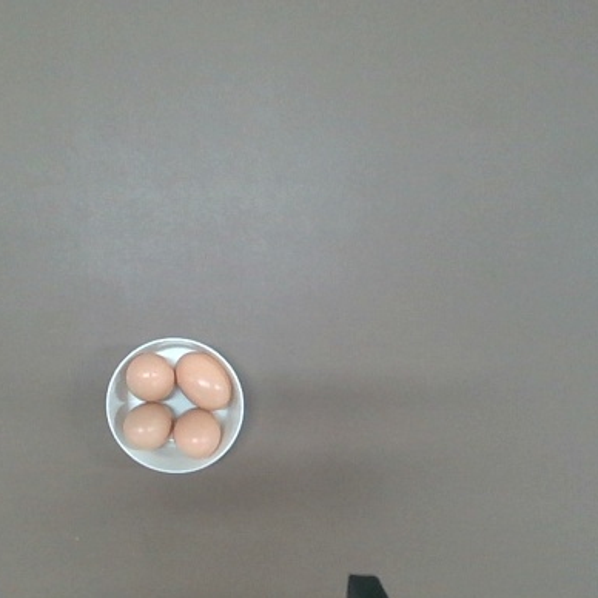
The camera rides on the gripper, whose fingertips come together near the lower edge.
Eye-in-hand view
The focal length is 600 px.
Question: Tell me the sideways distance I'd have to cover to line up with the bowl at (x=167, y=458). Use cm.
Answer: Approximately 2.9 centimeters left.

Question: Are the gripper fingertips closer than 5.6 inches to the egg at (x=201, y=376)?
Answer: No

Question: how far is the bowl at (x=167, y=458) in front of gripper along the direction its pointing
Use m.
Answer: I'd say 0.362 meters.

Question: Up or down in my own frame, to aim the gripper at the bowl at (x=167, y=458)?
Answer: Go down.

